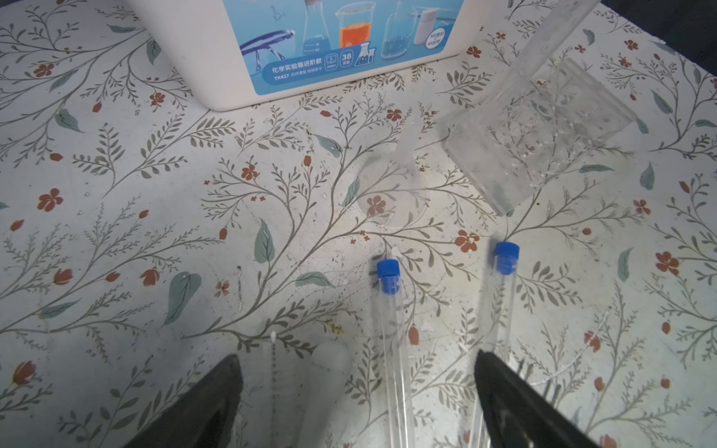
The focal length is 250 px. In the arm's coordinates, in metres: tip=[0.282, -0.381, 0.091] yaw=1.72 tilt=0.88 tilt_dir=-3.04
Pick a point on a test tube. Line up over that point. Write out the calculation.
Test tube: at (389, 297)
Where the gripper would land: (350, 360)
Offset right in the image ~ 0.028 m
Offset up in the image ~ 0.035 m
Image right, in the arm's axes = (cos(yaw), sin(yaw)) = (cos(1.72), sin(1.72)) = (-0.149, 0.989)
Image up, in the arm's axes = (-sin(yaw), cos(yaw)) = (-0.989, -0.149)
Move = offset right * image right + offset up * image up = 0.028 * (-0.149, 0.989) + 0.035 * (-0.989, -0.149) = (-0.039, 0.022) m
New position = tip + move = (0.282, -0.381) + (-0.039, 0.022) = (0.243, -0.359) m
Length of the move = sqrt((-0.039)**2 + 0.022**2) = 0.045 m
Lined up already (within 0.02 m)? 0.045 >= 0.02, so no
